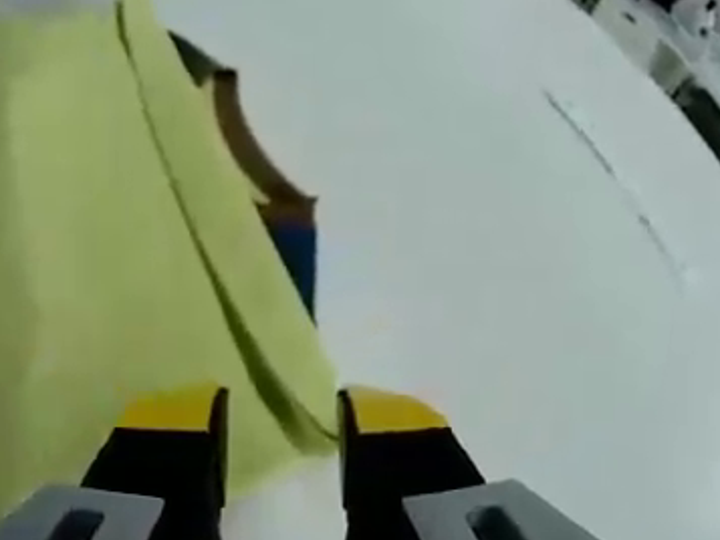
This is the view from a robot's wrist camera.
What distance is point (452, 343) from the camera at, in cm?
22.7 cm
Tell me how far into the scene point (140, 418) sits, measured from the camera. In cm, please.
8.3 cm
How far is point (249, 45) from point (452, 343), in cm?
26.1 cm
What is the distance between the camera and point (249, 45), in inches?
11.5 in
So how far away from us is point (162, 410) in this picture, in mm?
87 mm
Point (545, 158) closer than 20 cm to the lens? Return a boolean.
false
